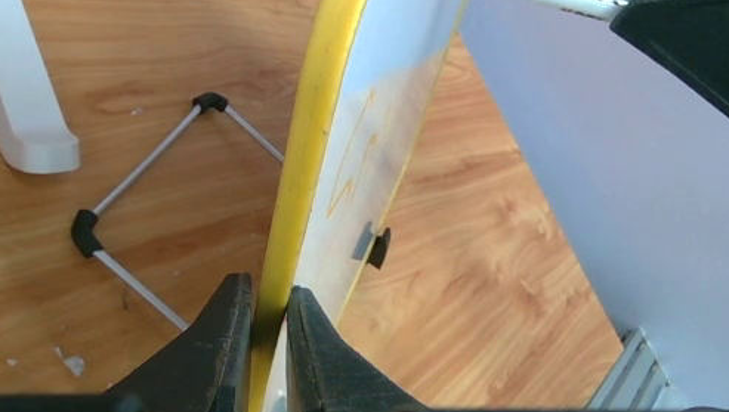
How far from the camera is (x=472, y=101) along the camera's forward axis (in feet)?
2.46

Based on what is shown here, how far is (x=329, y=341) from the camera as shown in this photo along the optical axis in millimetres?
102

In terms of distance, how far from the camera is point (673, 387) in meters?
0.82

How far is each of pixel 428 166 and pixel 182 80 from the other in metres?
0.27

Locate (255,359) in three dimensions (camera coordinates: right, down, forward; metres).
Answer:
(-0.023, 0.032, 0.131)

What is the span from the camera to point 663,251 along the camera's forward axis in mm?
797

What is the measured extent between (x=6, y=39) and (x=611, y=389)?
2.134ft

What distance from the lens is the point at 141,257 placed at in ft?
1.08

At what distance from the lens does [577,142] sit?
0.82m

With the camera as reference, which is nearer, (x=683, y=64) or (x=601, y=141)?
(x=683, y=64)

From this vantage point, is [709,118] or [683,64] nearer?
[683,64]

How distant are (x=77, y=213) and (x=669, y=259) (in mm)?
695

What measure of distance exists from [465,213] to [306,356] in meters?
0.54

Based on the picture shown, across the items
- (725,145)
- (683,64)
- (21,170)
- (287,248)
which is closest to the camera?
(287,248)

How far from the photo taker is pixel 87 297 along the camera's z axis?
29.6 cm

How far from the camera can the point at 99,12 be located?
1.238 feet

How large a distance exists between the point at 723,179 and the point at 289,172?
2.493ft

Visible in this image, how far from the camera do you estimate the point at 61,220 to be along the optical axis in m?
0.30

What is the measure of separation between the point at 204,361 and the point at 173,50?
1.187 feet

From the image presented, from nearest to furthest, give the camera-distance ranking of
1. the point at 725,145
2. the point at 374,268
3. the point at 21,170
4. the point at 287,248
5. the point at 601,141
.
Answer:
the point at 287,248 < the point at 21,170 < the point at 374,268 < the point at 725,145 < the point at 601,141

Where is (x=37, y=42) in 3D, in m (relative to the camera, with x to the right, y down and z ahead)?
(-0.182, -0.092, 0.334)

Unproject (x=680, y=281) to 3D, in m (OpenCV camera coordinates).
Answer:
(0.361, 0.088, 0.793)

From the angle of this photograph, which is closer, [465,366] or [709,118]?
[465,366]
